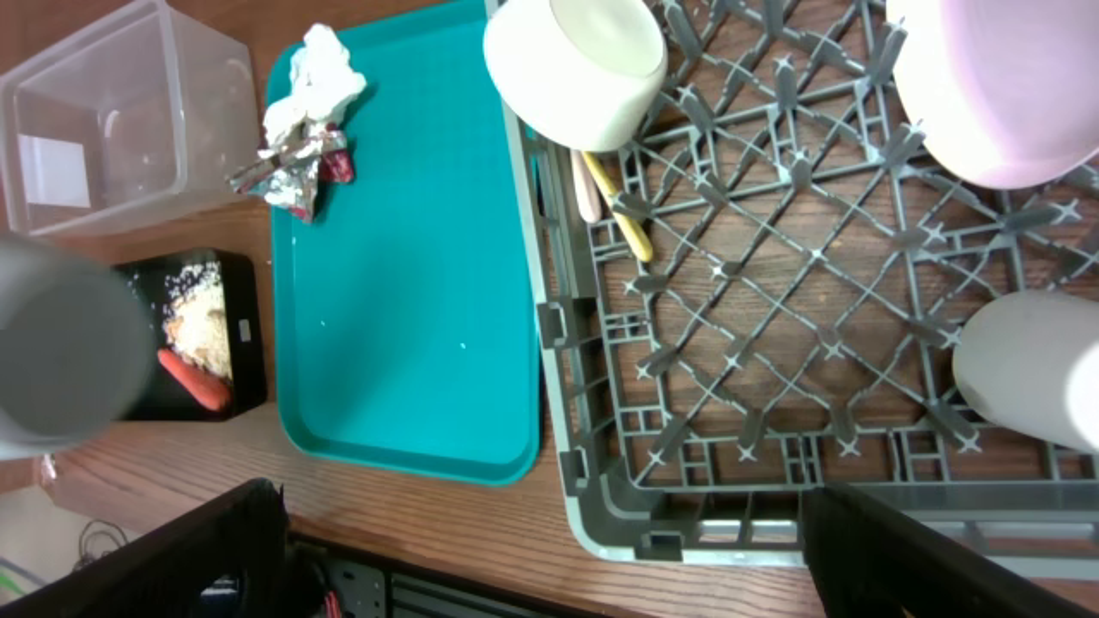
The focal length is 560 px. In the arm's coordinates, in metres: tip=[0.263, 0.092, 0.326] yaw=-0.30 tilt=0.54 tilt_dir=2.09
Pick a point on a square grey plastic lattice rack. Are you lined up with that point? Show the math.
Square grey plastic lattice rack: pixel (746, 357)
Spot straight below the gripper: (731, 328)
Gap right in the picture ≈ 0.010 m
Gap up in the picture ≈ -0.020 m
Picture right, in the arm's axes = (cos(yaw), sin(yaw)) = (cos(-0.30), sin(-0.30)) = (0.955, -0.296)
Picture up, in the arm's axes = (-sin(yaw), cos(yaw)) = (0.296, 0.955)
Move = gap right * picture right + gap up * picture up = 0.010 * (0.955, -0.296) + (-0.020) * (0.296, 0.955) = (0.004, -0.022) m
Target = tip + move = (0.263, 0.092) + (0.004, -0.022) = (0.267, 0.070) m
Length of the move = sqrt(0.004^2 + (-0.022)^2) = 0.022 m
Lined up (within 0.02 m)? 0.022 >= 0.02, so no
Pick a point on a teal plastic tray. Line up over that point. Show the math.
Teal plastic tray: pixel (406, 340)
Spot straight below the gripper: (731, 328)
Gap right in the picture ≈ -0.291 m
Gap up in the picture ≈ -0.028 m
Picture right, in the arm's axes = (cos(yaw), sin(yaw)) = (cos(-0.30), sin(-0.30)) = (0.955, -0.296)
Picture up, in the arm's axes = (-sin(yaw), cos(yaw)) = (0.296, 0.955)
Move = gap right * picture right + gap up * picture up = -0.291 * (0.955, -0.296) + (-0.028) * (0.296, 0.955) = (-0.286, 0.059) m
Target = tip + move = (0.263, 0.092) + (-0.286, 0.059) = (-0.023, 0.151) m
Length of the move = sqrt((-0.286)^2 + 0.059^2) = 0.292 m
Lined up before the move (within 0.02 m)? 0.292 >= 0.02, so no
